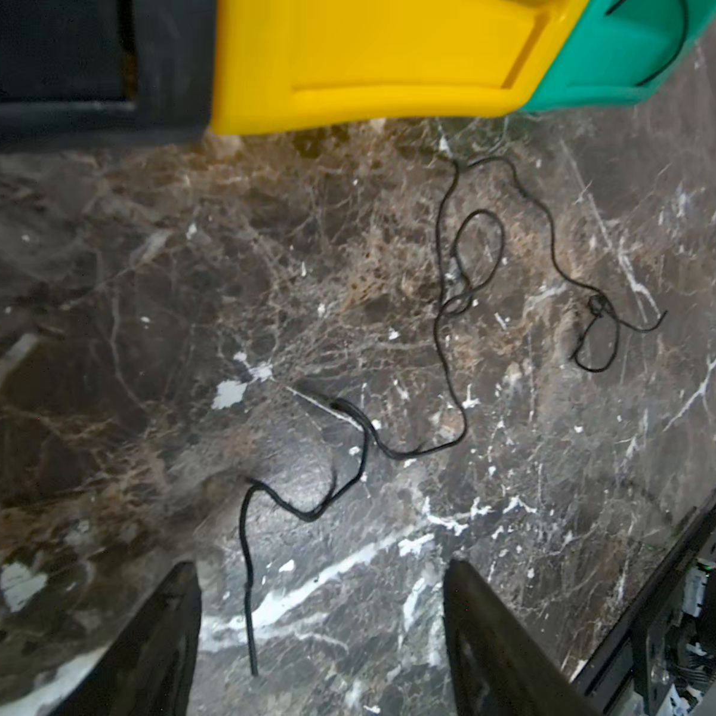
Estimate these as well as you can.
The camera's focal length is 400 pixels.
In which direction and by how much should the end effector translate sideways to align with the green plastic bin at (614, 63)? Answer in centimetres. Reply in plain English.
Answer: Something like 12.3 cm right.
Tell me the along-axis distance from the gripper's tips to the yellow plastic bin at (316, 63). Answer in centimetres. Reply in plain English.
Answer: Approximately 4.4 cm.
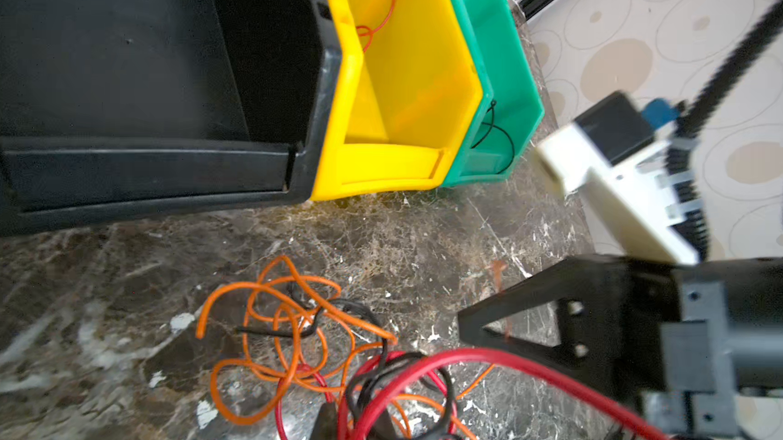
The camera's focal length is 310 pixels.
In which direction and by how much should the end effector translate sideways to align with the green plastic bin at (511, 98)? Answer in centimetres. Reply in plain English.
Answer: Something like 15.7 cm right.
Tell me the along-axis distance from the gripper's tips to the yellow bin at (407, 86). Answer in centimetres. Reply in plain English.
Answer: Approximately 19.8 cm.
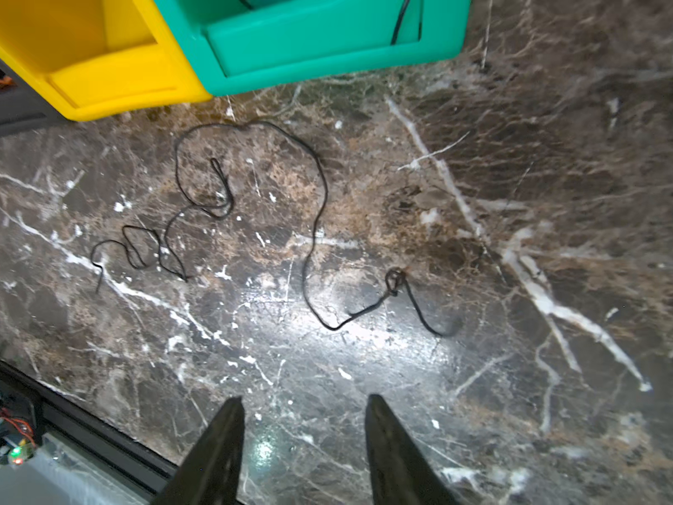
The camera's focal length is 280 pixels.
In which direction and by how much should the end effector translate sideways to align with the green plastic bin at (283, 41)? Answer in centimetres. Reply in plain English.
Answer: Something like 0.7 cm left.
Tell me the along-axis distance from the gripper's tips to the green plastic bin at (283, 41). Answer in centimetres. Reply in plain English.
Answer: Approximately 8.5 cm.
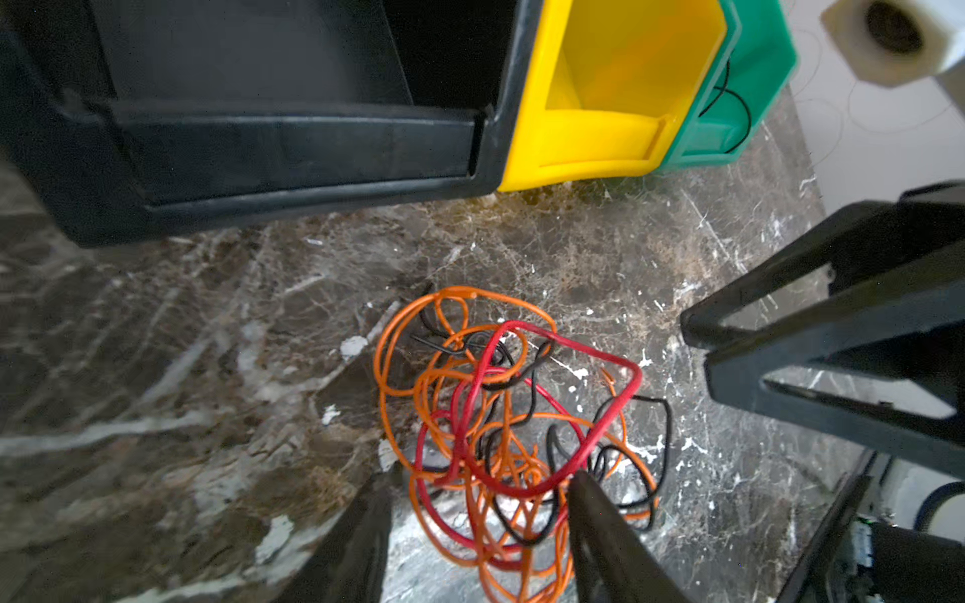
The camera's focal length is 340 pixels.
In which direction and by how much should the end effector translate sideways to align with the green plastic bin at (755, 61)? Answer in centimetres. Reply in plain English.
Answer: Something like 19.9 cm right.
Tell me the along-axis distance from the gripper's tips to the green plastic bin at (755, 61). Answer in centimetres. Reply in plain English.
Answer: Approximately 21.9 cm.
